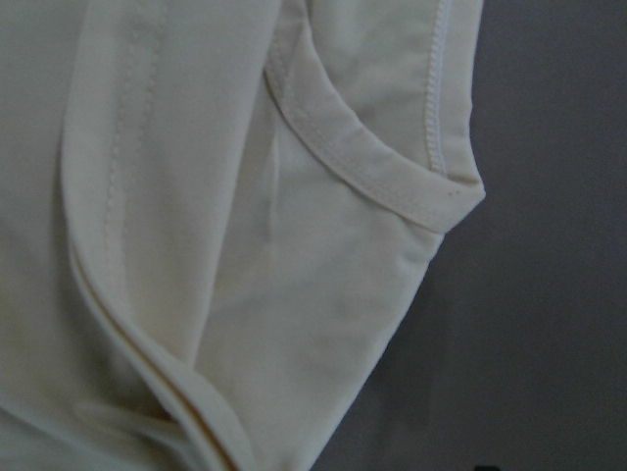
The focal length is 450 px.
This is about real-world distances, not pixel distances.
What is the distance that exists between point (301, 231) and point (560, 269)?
103 mm

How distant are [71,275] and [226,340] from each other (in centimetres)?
5.0

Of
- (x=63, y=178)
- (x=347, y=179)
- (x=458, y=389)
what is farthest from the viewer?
(x=458, y=389)

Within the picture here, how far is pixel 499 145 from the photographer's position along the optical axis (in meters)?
0.161

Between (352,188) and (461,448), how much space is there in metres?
0.108

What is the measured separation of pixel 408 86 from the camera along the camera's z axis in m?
0.150

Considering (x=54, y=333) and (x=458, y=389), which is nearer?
(x=54, y=333)

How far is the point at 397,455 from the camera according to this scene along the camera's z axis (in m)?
0.166

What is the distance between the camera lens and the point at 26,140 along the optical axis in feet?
0.411

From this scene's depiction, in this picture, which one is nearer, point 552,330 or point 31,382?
point 31,382

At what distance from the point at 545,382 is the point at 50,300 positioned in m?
0.177

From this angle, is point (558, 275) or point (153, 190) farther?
point (558, 275)

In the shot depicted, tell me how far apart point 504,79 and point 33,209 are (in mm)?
156

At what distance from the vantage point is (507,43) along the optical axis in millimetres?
157

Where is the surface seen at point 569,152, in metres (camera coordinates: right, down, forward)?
(0.094, -0.030, 0.167)

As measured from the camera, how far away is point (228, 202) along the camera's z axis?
0.135 meters

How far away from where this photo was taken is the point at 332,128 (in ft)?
0.471

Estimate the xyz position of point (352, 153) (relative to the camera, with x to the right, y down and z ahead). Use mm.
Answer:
(12, -26, 146)

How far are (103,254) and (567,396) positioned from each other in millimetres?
178

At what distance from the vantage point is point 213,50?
0.426ft

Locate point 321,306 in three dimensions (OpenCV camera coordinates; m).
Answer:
(0.002, 0.024, 0.148)

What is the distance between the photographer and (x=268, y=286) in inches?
5.70

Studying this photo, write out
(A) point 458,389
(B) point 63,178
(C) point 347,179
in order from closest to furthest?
1. (B) point 63,178
2. (C) point 347,179
3. (A) point 458,389
